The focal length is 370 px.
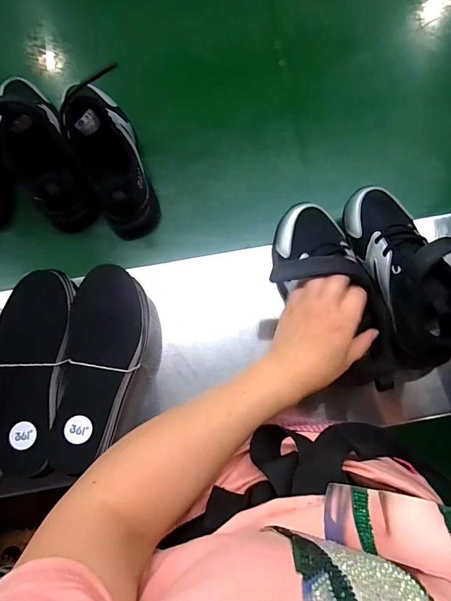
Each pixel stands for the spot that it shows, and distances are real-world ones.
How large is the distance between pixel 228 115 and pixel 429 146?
28.6 cm

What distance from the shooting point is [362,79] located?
54.8cm

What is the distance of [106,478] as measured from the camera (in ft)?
0.811

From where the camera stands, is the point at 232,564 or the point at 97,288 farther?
the point at 97,288

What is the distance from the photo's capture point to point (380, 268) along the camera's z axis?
400 millimetres

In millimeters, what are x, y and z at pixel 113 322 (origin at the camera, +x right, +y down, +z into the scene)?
(-119, 24, 391)

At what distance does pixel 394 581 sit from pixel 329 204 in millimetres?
413

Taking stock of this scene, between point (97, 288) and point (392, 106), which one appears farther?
point (392, 106)

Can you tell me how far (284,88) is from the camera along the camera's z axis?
0.532 meters

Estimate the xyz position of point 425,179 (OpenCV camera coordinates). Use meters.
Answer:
(0.273, -0.165, 0.502)

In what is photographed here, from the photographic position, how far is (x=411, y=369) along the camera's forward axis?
41.4cm

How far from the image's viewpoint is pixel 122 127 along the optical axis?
0.468 meters

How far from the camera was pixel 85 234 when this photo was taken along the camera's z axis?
1.619 ft

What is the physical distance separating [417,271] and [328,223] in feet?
0.372

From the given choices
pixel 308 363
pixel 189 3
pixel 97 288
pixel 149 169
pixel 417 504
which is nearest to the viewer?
pixel 417 504

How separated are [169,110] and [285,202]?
0.703 feet

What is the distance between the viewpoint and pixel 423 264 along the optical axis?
0.357 meters

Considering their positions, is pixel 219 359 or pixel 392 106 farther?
pixel 392 106

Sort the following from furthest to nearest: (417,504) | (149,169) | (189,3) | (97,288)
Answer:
(189,3) → (149,169) → (97,288) → (417,504)

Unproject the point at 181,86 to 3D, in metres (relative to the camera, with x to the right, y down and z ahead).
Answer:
(-0.064, -0.310, 0.533)

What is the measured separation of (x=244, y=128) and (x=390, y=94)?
22.6 centimetres

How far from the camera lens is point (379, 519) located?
0.225 meters

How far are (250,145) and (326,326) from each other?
31.2 cm
